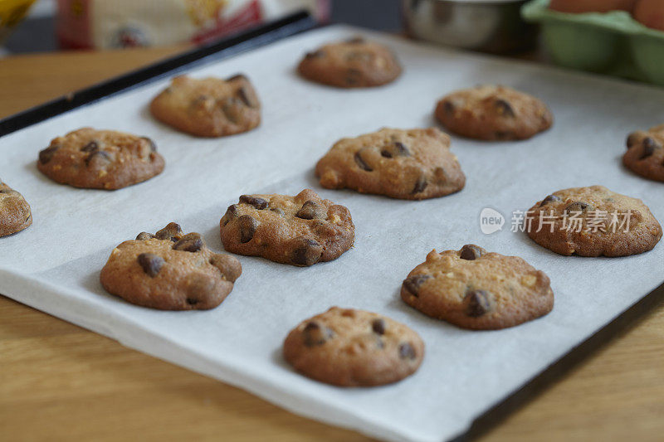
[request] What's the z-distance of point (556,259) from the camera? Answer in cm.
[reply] The estimated depth of point (556,259) from the camera is 53.5 centimeters.
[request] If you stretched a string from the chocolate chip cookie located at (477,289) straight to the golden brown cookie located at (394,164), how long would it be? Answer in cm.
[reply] The actual distance between the chocolate chip cookie located at (477,289) and the golden brown cookie located at (394,164) is close to 11.7 centimeters.
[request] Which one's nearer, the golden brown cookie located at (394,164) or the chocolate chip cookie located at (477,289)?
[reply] Of the golden brown cookie located at (394,164) and the chocolate chip cookie located at (477,289), the camera is closer to the chocolate chip cookie.
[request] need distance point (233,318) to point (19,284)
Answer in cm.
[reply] distance from point (233,318) to point (19,284) is roughly 9.6 centimeters
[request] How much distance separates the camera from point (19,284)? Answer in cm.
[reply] The picture puts point (19,284) at a depth of 50.8 centimeters.
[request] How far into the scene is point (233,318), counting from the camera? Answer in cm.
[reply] In camera coordinates, point (233,318) has a depth of 48.9 centimeters.
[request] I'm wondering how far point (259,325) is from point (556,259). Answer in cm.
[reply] The 3D distance between point (556,259) and point (259,325) comes to 14.3 centimeters.
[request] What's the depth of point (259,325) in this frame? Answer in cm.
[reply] Looking through the camera, point (259,325) is about 48.6 centimeters away.
